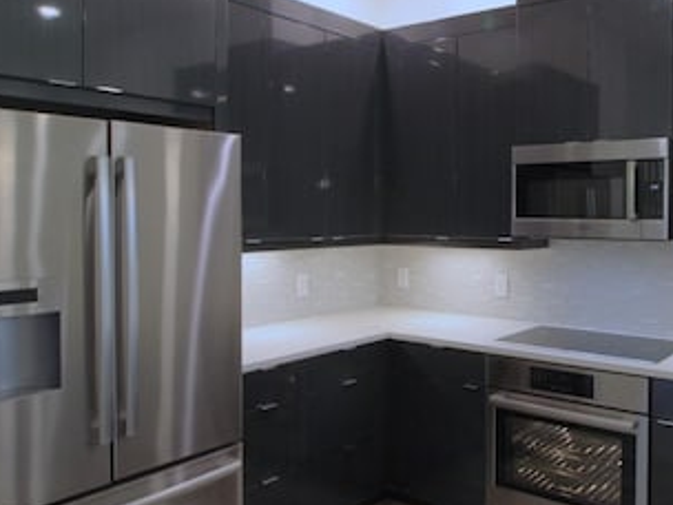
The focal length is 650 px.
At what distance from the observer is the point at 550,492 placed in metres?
2.73

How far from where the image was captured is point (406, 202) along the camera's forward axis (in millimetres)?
3537

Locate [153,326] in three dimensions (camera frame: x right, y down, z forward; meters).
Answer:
(-0.55, 0.23, 2.23)

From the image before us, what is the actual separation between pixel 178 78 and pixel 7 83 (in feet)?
1.70

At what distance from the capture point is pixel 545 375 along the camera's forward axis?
2.68 metres

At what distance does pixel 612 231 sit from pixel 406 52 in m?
1.55

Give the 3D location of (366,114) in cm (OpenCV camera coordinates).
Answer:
(18, -75, 354)

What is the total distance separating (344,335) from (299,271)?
1.92 ft

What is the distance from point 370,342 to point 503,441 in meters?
0.80

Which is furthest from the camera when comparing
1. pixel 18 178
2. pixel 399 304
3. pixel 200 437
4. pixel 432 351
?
pixel 399 304

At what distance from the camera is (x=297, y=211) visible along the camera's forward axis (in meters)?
3.23

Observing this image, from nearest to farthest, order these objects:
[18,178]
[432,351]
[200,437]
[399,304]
[18,178]
[200,437]
[432,351]
[399,304]

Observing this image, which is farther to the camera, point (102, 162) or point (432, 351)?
point (432, 351)

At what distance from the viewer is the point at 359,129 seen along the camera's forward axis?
11.5 ft

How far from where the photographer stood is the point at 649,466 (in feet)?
7.80

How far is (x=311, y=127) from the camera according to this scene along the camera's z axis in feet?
10.8

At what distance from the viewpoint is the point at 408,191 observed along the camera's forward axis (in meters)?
3.52

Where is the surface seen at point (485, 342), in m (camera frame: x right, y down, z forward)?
(0.70, 0.42, 2.95)

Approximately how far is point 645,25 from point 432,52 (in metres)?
1.16

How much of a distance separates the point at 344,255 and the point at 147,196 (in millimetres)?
1829

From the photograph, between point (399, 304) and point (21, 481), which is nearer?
point (21, 481)

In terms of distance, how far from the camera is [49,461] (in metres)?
2.07

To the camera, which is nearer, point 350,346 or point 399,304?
point 350,346
